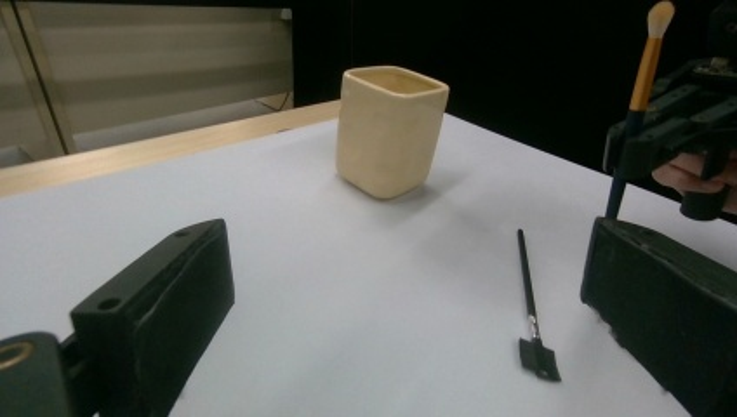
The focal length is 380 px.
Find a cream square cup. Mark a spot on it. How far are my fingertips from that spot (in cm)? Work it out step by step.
Where the fingertips would meet: at (403, 230), depth ≈ 11.2 cm
Cream square cup: at (390, 131), depth ≈ 33.1 cm
Ahead = object depth − fingertip depth = 33.1 − 11.2 = 21.9 cm
Right of the fingertips ≈ 0.9 cm
Down from the fingertips ≈ -7.4 cm
Distance = √(ahead² + right² + down²) = √(21.9² + 0.9² + (-7.4)²) = 23.1 cm
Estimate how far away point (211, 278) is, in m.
0.079
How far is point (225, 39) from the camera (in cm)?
145.7
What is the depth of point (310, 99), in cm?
138.7
